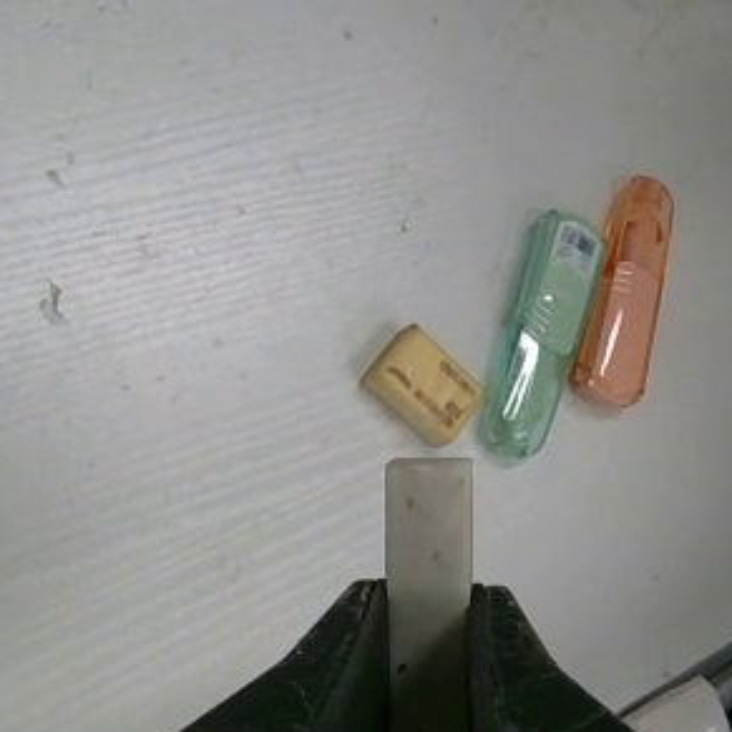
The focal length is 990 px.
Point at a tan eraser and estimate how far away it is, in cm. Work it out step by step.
Location: (416, 376)
Endpoints: (383, 349), (466, 422)
Span in the image = sqrt((466 - 383)^2 + (422 - 349)^2) = 111 px
Physical span: about 3.4 cm
Distance from the camera = focal length * physical span / span in the image = 990 * 3.4 / 111 = 30.3 cm
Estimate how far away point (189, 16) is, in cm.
28.7
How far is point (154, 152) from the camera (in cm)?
27.9
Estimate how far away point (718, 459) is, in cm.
36.5
